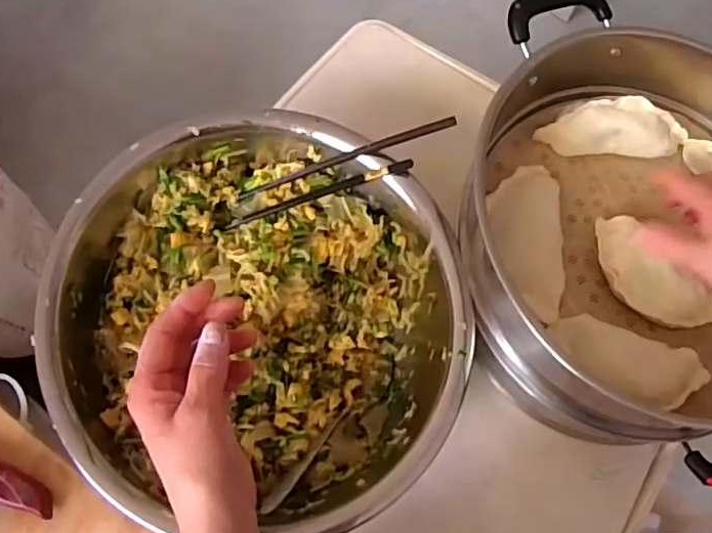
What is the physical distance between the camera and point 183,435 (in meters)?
0.334

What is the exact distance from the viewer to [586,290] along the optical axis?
479mm

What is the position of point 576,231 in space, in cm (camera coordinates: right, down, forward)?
(18.2, -3.0, 50.0)

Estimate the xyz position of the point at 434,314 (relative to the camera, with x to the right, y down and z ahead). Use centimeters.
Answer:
(6.1, 3.8, 49.3)

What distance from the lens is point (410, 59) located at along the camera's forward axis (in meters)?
0.655

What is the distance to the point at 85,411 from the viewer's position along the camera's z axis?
433 millimetres

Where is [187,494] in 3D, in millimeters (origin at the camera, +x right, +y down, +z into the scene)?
(-100, 122, 328)

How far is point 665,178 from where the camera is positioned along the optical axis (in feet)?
1.448

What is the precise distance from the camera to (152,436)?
342mm

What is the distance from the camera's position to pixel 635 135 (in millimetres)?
495

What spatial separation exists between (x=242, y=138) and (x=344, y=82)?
6.55 inches

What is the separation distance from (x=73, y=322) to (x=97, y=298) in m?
0.039

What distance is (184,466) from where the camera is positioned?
33.0 cm

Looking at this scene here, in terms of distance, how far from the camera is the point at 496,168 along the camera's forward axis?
1.750 ft
